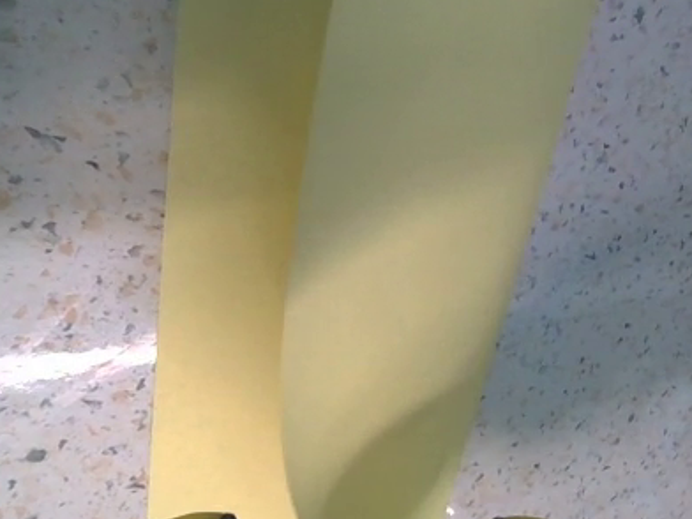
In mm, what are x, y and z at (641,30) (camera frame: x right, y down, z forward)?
(80, -61, 186)

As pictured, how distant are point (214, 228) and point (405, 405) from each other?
7.8 centimetres

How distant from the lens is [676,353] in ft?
0.83

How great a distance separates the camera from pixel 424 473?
20.3cm

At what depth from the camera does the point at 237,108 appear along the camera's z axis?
0.14m

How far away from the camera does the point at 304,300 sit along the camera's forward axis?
16.1 cm

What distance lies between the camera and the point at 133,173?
13.3 cm

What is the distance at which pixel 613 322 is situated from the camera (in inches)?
8.90

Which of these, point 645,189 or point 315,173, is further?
point 645,189

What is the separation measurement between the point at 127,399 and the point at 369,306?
61 millimetres

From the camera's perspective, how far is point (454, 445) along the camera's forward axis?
20.6cm

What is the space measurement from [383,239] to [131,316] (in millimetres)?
61

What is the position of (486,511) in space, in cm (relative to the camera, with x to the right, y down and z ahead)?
(4.8, 8.5, 22.8)

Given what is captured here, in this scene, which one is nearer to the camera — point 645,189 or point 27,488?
point 27,488

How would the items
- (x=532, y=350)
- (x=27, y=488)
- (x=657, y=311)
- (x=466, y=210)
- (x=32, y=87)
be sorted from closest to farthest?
(x=32, y=87) < (x=27, y=488) < (x=466, y=210) < (x=532, y=350) < (x=657, y=311)

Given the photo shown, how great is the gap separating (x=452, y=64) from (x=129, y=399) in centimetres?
10.4

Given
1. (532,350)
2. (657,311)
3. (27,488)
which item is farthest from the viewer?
(657,311)

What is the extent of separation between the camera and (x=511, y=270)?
0.632 feet

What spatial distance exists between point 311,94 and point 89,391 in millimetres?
77

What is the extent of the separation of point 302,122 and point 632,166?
11.0 centimetres

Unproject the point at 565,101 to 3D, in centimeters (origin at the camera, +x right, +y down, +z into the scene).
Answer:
(5.8, -4.1, 18.1)

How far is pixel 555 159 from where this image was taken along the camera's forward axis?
18.7 centimetres

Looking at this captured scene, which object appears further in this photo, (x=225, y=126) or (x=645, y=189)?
(x=645, y=189)
